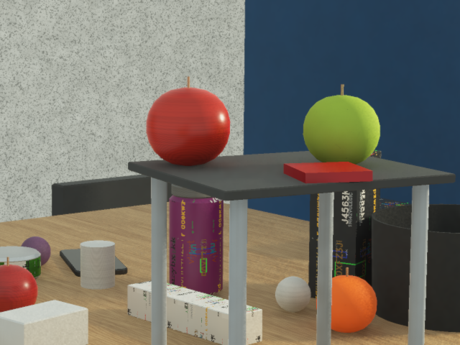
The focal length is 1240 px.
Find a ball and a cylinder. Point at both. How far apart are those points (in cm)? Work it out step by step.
Ball: pixel (292, 294), depth: about 147.1 cm
Cylinder: pixel (97, 264), depth: about 159.5 cm
Offset across the image: about 24.7 cm
Depth offset = 159.5 - 147.1 = 12.4 cm
Total distance = sqrt(offset across the image^2 + depth offset^2) = sqrt(24.7^2 + 12.4^2) = 27.6 cm
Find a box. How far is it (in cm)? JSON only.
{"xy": [194, 313], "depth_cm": 137.9}
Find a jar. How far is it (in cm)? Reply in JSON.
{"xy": [195, 241], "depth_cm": 154.3}
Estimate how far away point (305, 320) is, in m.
1.456
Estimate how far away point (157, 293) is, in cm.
115.9
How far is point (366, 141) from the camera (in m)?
1.109
